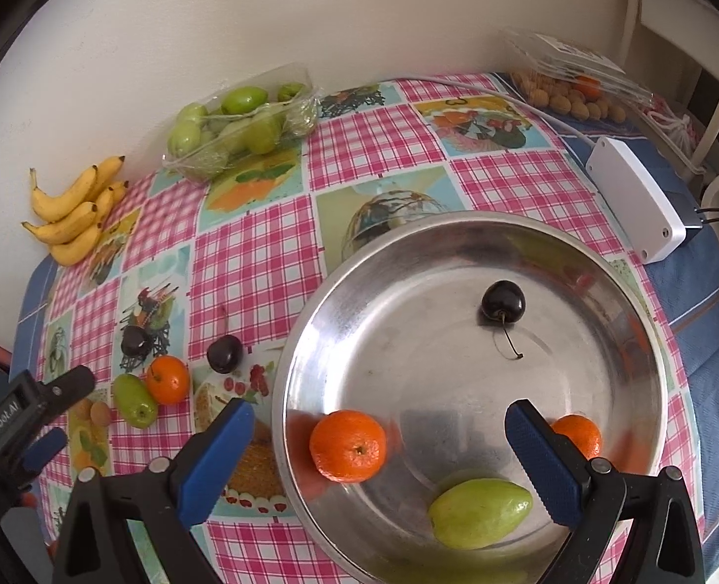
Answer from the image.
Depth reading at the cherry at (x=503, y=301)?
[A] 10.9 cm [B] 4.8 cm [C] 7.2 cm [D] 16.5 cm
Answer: [D] 16.5 cm
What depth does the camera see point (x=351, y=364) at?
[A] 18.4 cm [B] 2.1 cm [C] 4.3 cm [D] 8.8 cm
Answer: [A] 18.4 cm
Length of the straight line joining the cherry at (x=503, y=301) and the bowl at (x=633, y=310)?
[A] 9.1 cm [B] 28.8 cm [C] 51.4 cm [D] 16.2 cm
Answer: [A] 9.1 cm
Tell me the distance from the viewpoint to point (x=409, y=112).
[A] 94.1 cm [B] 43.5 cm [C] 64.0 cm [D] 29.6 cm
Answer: [D] 29.6 cm
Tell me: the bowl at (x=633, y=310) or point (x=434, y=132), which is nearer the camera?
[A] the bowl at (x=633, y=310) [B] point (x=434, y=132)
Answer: [A] the bowl at (x=633, y=310)
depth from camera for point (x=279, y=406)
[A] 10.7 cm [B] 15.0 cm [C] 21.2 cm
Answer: [B] 15.0 cm
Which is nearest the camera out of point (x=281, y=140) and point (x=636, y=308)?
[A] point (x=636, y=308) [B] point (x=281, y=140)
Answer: [A] point (x=636, y=308)
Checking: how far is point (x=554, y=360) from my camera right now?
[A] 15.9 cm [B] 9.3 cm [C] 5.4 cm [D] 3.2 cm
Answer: [A] 15.9 cm
